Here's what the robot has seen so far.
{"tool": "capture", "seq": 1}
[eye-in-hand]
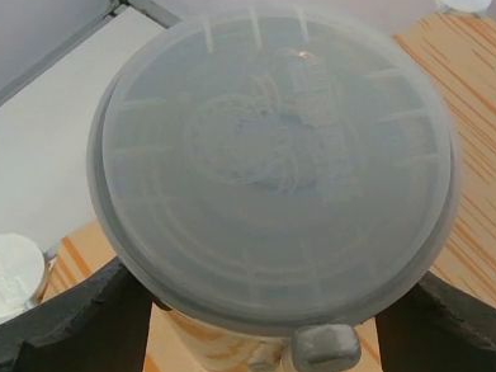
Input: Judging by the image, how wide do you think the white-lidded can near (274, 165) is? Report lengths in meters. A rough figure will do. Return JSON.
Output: {"estimate_m": 0.06}
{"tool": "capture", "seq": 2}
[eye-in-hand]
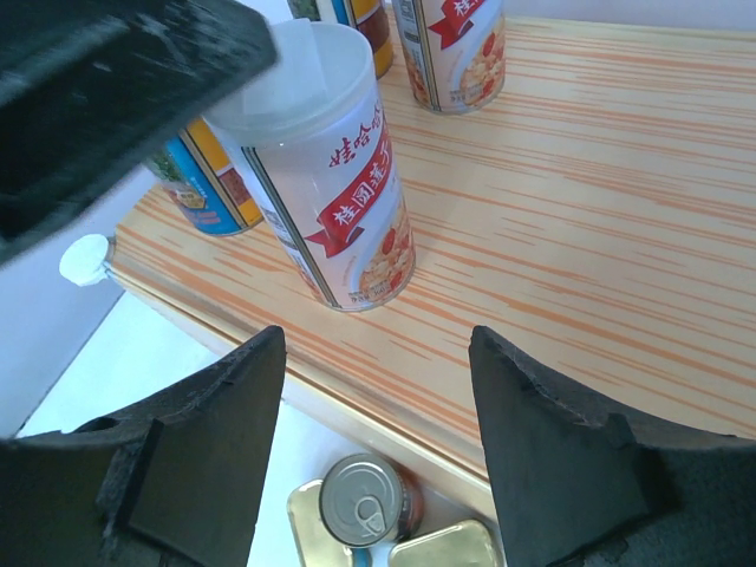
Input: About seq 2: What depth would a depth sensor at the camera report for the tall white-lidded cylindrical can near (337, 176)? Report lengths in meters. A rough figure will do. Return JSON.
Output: {"estimate_m": 0.17}
